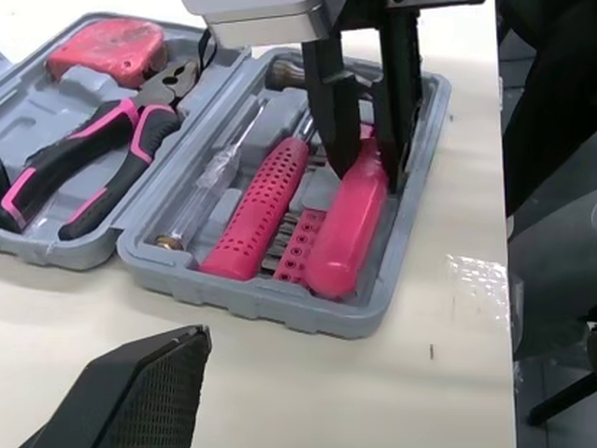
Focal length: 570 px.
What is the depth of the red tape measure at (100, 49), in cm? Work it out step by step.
Physical size ≈ 6.5 cm
Edges: (59, 45), (165, 57)
Size in pixels = sqrt((165 - 59)^2 + (57 - 45)^2) = 107 px
Depth = focal length * physical size / size in pixels = 570 * 6.5 / 107 = 34.6 cm
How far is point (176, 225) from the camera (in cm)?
25.7
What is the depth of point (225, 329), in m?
0.236
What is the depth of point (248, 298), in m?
0.228
